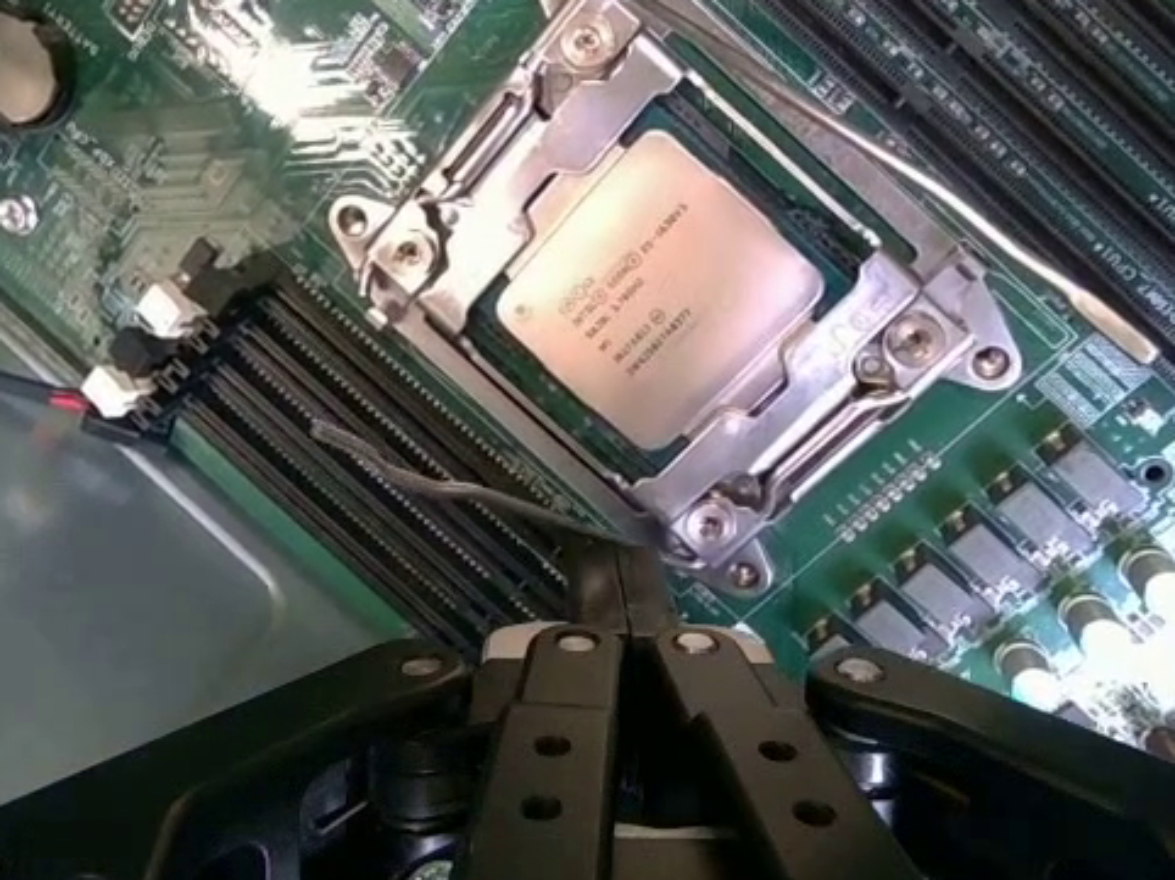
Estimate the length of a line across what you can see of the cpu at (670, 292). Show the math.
Physical size ≈ 4.4 cm
Edge pixels: (578, 400), (750, 201)
Apparent size = √((750 - 578)² + (400 - 201)²) = 263 px
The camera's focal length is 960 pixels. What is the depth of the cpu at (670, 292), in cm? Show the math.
Depth = focal length × physical size / apparent size = 960 × 4.4 / 263 = 16.1 cm
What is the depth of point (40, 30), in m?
0.17
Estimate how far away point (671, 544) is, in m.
0.18
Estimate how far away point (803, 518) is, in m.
0.17
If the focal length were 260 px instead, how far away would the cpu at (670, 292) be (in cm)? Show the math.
Depth = focal length × physical size / apparent size = 260 × 4.4 / 263 = 4.3 cm
